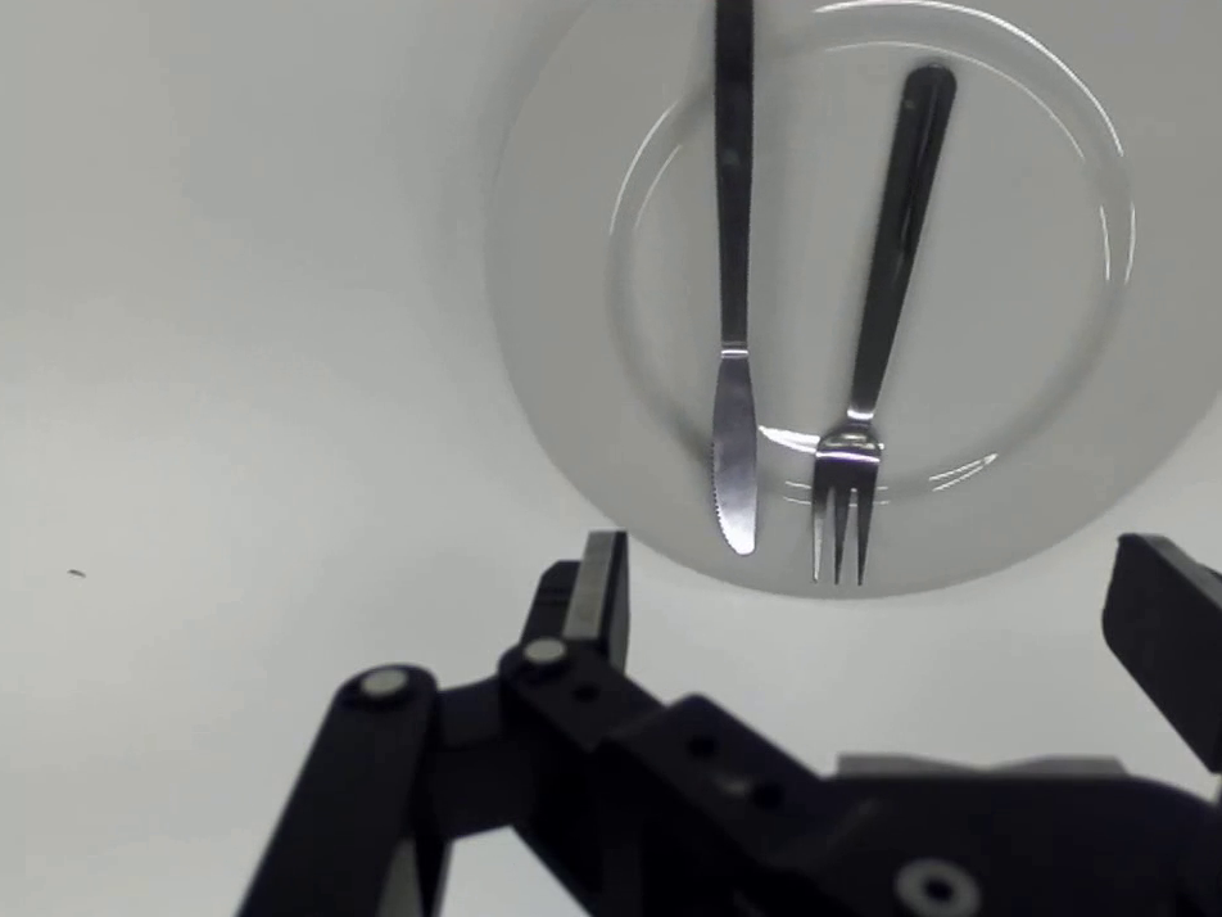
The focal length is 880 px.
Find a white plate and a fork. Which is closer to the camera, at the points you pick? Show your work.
White plate: pixel (1105, 199), depth ~ 29.3 cm
Fork: pixel (849, 450), depth ~ 34.2 cm
Depths: 29.3 < 34.2
Closer to the camera: white plate
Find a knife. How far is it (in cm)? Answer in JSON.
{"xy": [734, 176], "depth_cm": 27.8}
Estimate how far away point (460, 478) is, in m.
0.370
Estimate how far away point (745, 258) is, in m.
0.296
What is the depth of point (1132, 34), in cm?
26.2
